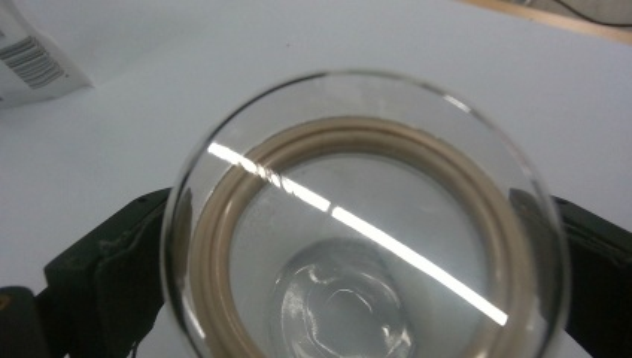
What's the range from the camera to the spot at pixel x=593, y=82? Approximately 223 millimetres
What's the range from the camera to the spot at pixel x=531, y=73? Approximately 231 millimetres
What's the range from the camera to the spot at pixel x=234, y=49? Approximately 267 millimetres
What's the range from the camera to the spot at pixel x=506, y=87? Approximately 226 millimetres
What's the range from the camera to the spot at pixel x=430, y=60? Approximately 246 millimetres
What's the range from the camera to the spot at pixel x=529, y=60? Approximately 238 millimetres
